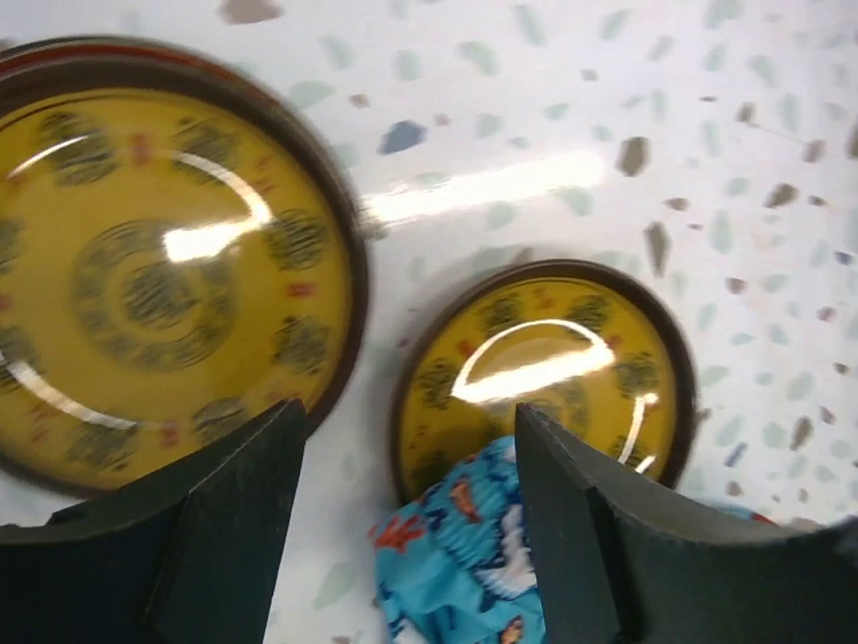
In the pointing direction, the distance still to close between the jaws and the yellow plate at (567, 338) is 3 in.
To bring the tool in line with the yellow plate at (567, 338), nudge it right.
